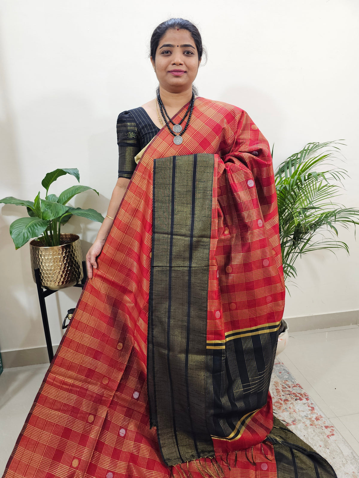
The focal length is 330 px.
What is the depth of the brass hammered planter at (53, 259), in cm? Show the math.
Edge pixels: (60, 234), (60, 289)
Actual span ≈ 21.9 cm
Span in the image = 289 - 234 = 55 px
Distance = focal length · actual span / span in the image = 330 · 21.9 / 55 = 131.4 cm
